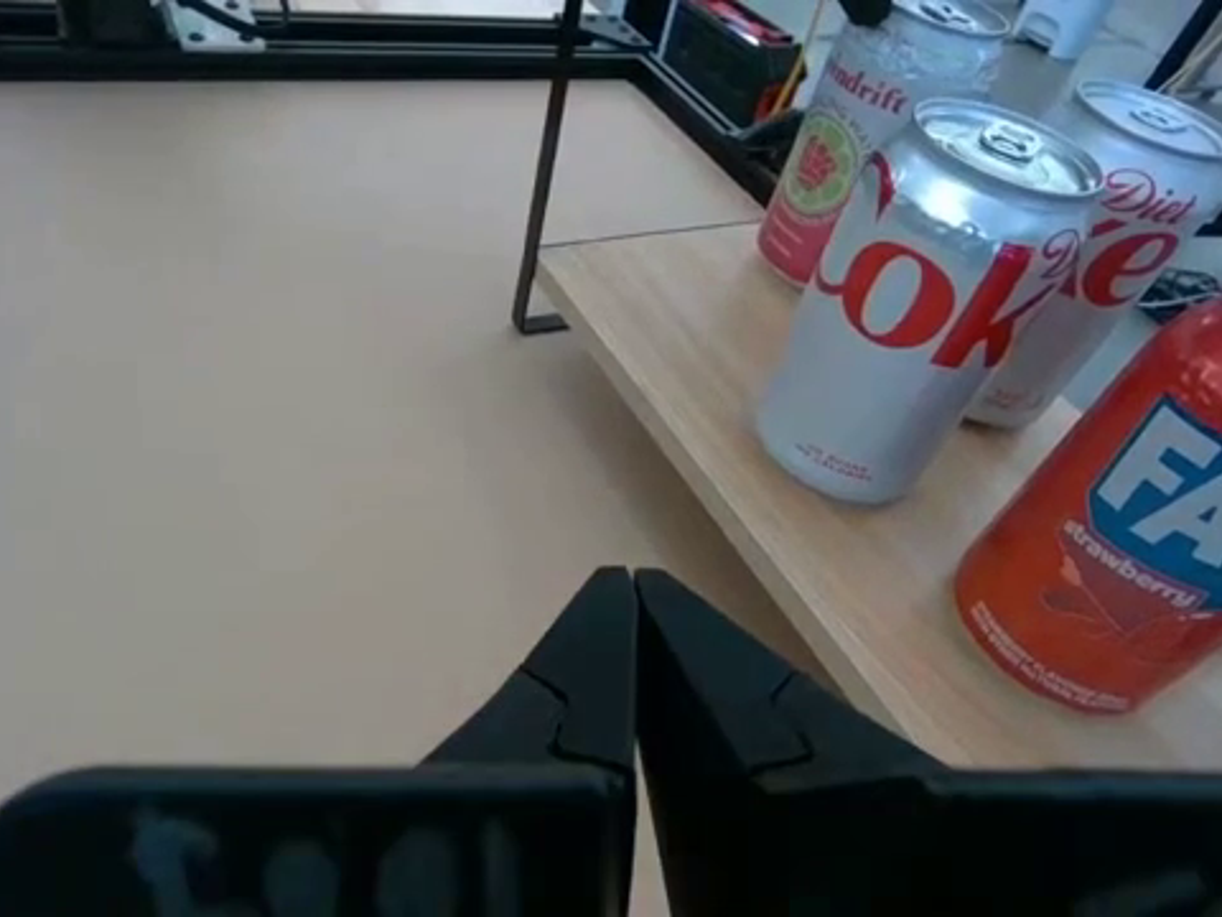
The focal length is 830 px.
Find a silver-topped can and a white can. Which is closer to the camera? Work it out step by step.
Silver-topped can: at (948, 255), depth ≈ 22.4 cm
White can: at (1164, 151), depth ≈ 26.0 cm
Depths: 22.4 < 26.0
Closer to the camera: silver-topped can
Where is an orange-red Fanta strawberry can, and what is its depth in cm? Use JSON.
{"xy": [1174, 531], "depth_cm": 19.5}
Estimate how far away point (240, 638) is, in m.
0.27
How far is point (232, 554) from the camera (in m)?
0.29
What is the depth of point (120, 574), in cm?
27.8
